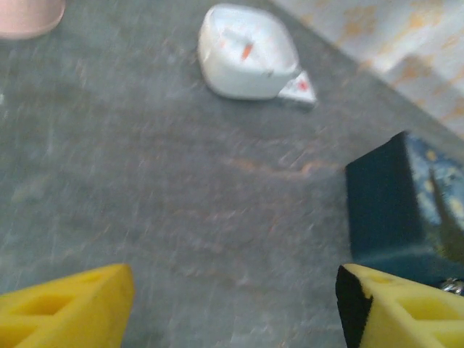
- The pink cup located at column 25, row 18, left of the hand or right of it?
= left
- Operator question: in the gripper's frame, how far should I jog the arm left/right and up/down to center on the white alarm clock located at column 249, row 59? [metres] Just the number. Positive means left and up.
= -0.015, 0.053
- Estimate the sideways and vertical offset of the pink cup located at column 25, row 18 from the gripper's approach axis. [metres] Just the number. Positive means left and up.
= 0.151, 0.085
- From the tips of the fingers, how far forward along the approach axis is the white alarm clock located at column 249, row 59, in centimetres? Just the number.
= 22.0
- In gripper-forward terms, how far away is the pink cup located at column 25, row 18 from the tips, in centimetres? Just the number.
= 16.2
